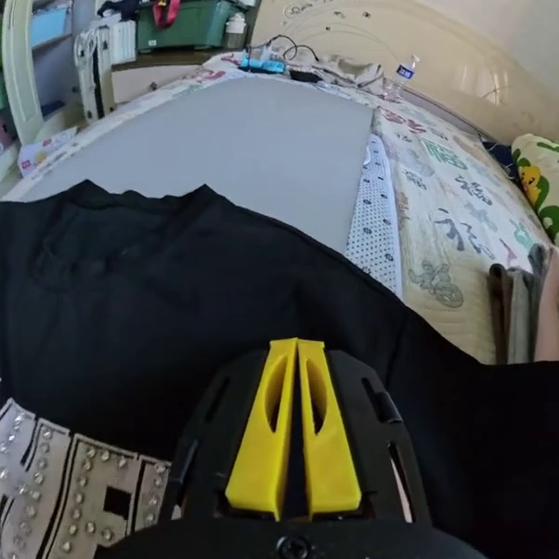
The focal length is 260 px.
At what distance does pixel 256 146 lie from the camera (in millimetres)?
380

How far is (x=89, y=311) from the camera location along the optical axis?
16.8 cm

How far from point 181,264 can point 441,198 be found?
446mm

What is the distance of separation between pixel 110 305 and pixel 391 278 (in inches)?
9.76

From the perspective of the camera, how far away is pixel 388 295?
21.6 centimetres

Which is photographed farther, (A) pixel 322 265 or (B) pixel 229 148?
(B) pixel 229 148

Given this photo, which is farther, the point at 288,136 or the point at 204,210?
the point at 288,136

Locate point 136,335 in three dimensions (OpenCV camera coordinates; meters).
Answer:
(-0.096, 0.032, 0.159)

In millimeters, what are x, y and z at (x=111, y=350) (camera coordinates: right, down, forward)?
(-114, 40, 151)

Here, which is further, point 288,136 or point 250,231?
point 288,136

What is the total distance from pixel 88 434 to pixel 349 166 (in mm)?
437

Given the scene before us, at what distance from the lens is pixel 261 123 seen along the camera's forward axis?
1.488 ft

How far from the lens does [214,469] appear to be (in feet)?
0.183

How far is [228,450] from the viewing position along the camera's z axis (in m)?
0.062

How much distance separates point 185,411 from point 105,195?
249 millimetres

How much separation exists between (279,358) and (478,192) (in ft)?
2.236

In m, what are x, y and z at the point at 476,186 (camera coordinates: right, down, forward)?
(0.480, -0.269, 0.541)

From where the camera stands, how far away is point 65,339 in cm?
15.2

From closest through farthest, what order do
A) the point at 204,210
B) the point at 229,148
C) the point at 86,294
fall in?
the point at 86,294 < the point at 204,210 < the point at 229,148

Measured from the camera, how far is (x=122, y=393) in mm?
134

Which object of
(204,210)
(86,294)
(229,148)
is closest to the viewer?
(86,294)

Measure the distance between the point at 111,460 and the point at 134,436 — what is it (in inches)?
0.80

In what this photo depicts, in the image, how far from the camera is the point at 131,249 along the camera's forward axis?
8.16 inches
